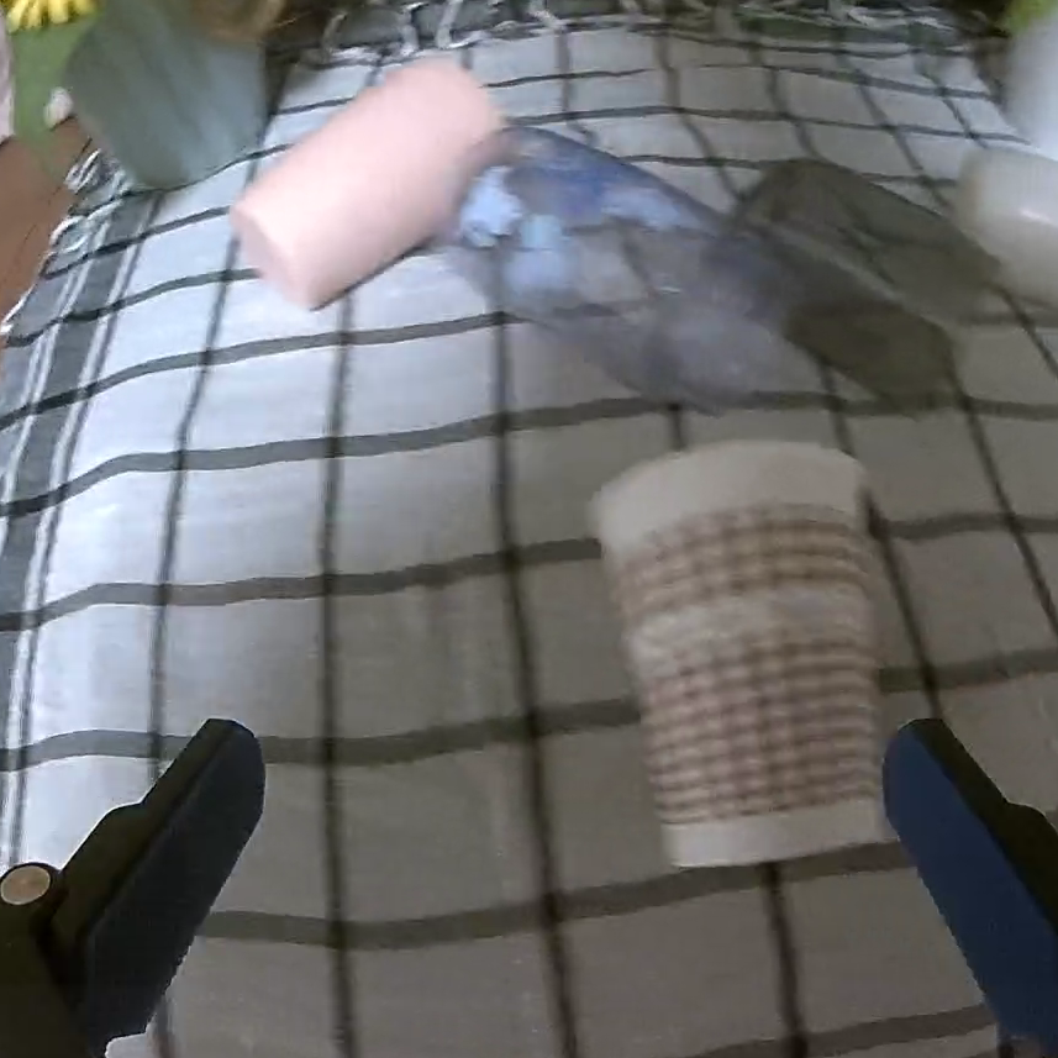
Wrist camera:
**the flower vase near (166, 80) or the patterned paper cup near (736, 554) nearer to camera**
the patterned paper cup

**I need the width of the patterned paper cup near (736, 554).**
approximately 6.0 cm

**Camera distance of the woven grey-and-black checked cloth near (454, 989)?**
approximately 17.0 cm

